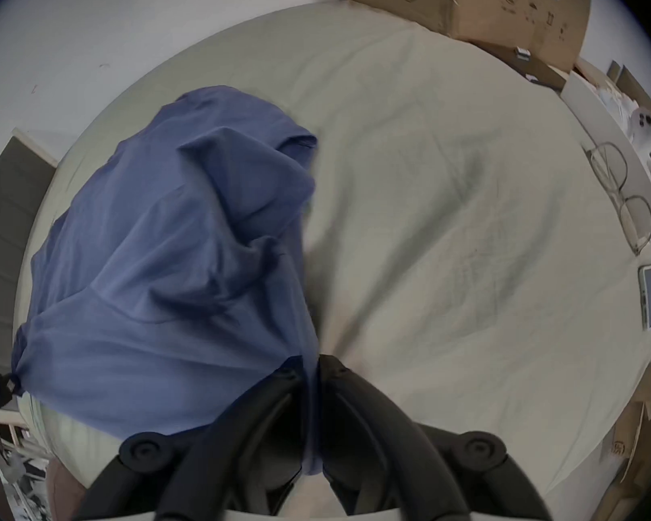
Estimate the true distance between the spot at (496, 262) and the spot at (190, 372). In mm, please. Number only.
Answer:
212
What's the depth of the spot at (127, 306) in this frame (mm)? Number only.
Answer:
138
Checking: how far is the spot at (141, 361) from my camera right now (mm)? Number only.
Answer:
129
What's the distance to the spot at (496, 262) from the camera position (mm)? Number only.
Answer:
119
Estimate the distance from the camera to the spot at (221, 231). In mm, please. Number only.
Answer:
136
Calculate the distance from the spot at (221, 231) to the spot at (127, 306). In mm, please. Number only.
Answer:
110
